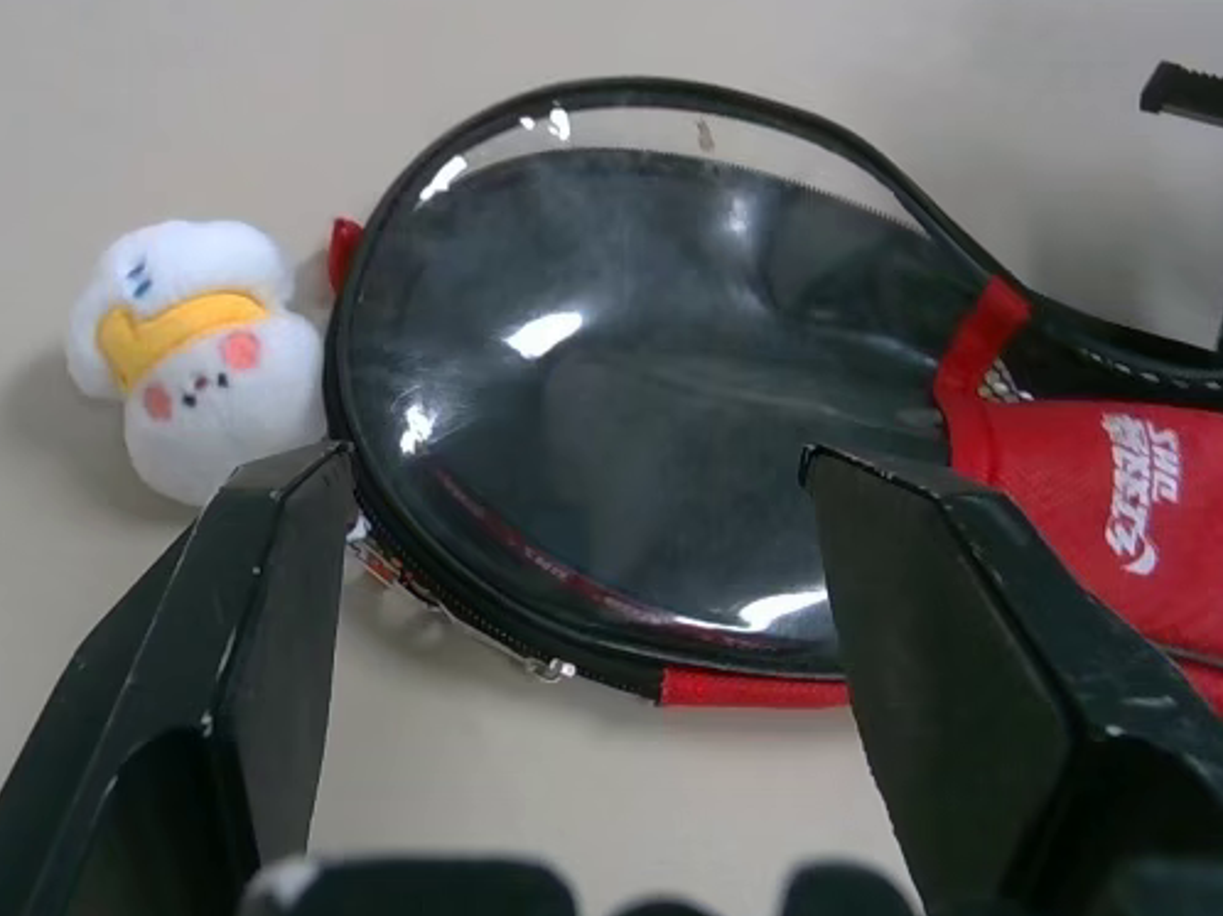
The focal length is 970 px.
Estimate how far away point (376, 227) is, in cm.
23.6
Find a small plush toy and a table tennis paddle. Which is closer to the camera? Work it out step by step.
Small plush toy: at (200, 352), depth ≈ 19.3 cm
Table tennis paddle: at (661, 416), depth ≈ 22.8 cm
Depths: 19.3 < 22.8
Closer: small plush toy
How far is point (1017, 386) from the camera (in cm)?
24.2
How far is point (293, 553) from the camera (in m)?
0.076
